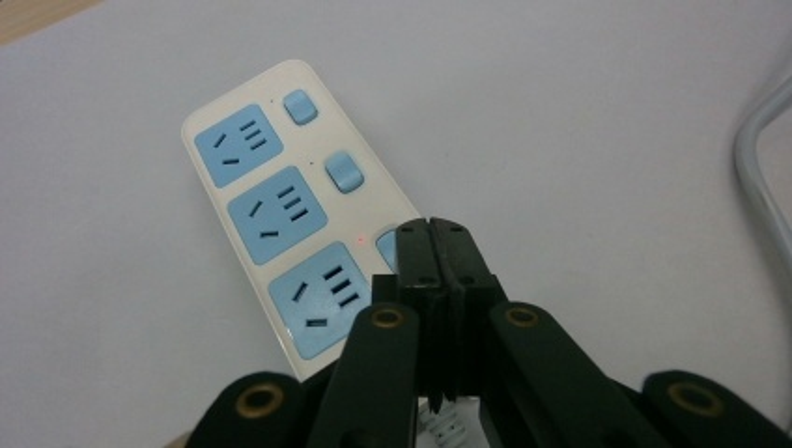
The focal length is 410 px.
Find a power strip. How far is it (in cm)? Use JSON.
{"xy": [309, 200], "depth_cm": 16.9}
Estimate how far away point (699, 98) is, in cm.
20.0
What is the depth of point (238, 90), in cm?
19.8
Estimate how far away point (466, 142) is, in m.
0.206
